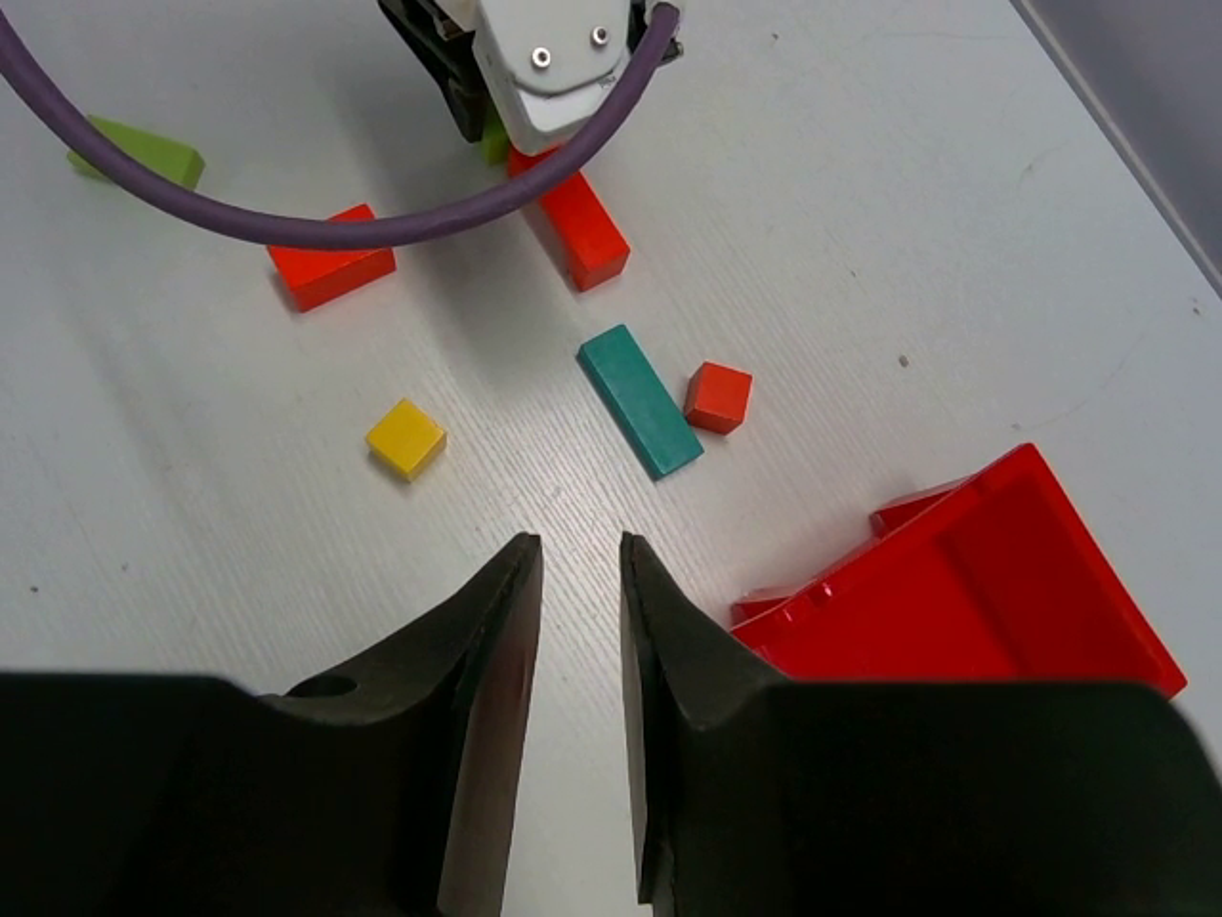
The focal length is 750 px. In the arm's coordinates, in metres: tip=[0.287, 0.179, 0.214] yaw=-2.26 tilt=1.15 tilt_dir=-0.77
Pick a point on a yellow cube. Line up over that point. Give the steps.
Yellow cube: at (405, 438)
Going straight down, the gripper lands at: (516, 613)
Gap right in the picture ~ -0.053 m
Gap up in the picture ~ 0.072 m
Picture right, in the arm's axes = (cos(yaw), sin(yaw)) = (cos(-2.26), sin(-2.26)) = (-0.636, -0.772)
Picture up, in the arm's axes = (-sin(yaw), cos(yaw)) = (0.772, -0.636)
Move = gap right * picture right + gap up * picture up = -0.053 * (-0.636, -0.772) + 0.072 * (0.772, -0.636) = (0.089, -0.005) m
Goal = tip + move = (0.287, 0.179) + (0.089, -0.005) = (0.376, 0.174) m
Length of the move = sqrt(0.089**2 + (-0.005)**2) = 0.089 m
Lined up before the move (within 0.02 m)? 0.089 >= 0.02, so no
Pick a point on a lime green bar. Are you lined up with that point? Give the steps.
Lime green bar: at (176, 161)
Going straight down, the gripper lands at: (516, 613)
Gap right in the picture ~ -0.168 m
Gap up in the picture ~ 0.202 m
Picture right, in the arm's axes = (cos(yaw), sin(yaw)) = (cos(-2.26), sin(-2.26)) = (-0.636, -0.772)
Picture up, in the arm's axes = (-sin(yaw), cos(yaw)) = (0.772, -0.636)
Move = gap right * picture right + gap up * picture up = -0.168 * (-0.636, -0.772) + 0.202 * (0.772, -0.636) = (0.263, 0.001) m
Goal = tip + move = (0.287, 0.179) + (0.263, 0.001) = (0.550, 0.180) m
Length of the move = sqrt(0.263**2 + 0.001**2) = 0.263 m
Lined up (within 0.02 m)? 0.263 >= 0.02, so no
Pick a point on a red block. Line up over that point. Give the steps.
Red block: at (316, 276)
Going straight down, the gripper lands at: (516, 613)
Gap right in the picture ~ -0.098 m
Gap up in the picture ~ 0.144 m
Picture right, in the arm's axes = (cos(yaw), sin(yaw)) = (cos(-2.26), sin(-2.26)) = (-0.636, -0.772)
Picture up, in the arm's axes = (-sin(yaw), cos(yaw)) = (0.772, -0.636)
Move = gap right * picture right + gap up * picture up = -0.098 * (-0.636, -0.772) + 0.144 * (0.772, -0.636) = (0.173, -0.016) m
Goal = tip + move = (0.287, 0.179) + (0.173, -0.016) = (0.460, 0.163) m
Length of the move = sqrt(0.173**2 + (-0.016)**2) = 0.174 m
Lined up before the move (within 0.02 m)? 0.174 >= 0.02, so no
